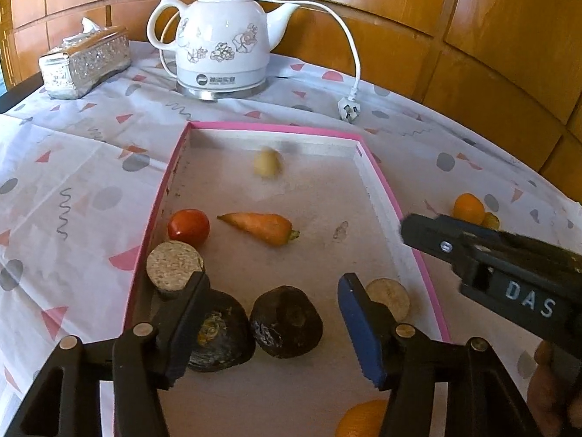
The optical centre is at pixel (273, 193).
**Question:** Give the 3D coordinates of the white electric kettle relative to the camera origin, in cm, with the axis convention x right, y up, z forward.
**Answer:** [-6.7, 21.8, 29.9]

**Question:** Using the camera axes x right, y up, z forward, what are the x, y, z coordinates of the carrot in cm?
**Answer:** [-0.9, -1.6, 18.8]

